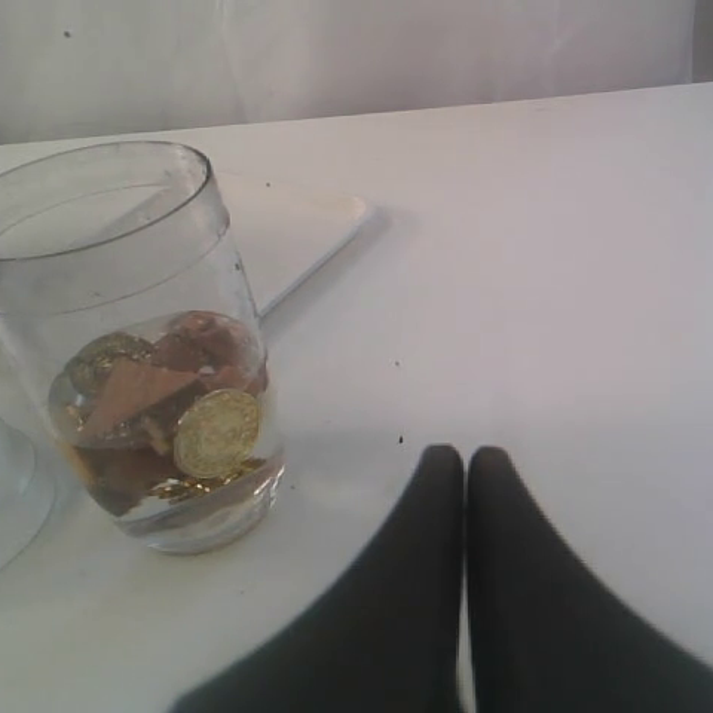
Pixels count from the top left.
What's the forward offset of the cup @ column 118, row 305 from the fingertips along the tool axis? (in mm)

Approx. 110 mm.

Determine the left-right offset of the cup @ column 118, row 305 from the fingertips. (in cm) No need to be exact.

10 cm to the left, approximately.

